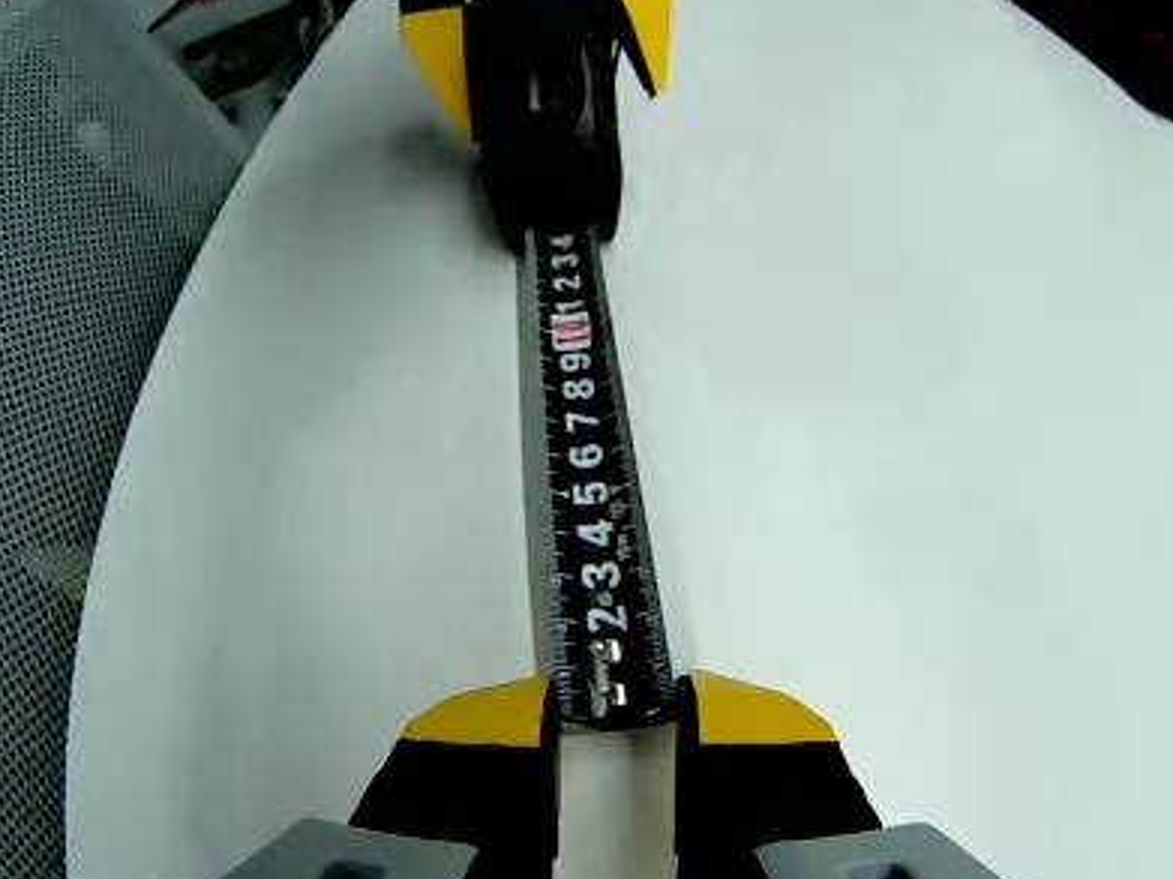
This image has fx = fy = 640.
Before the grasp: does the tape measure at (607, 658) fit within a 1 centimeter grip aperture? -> no
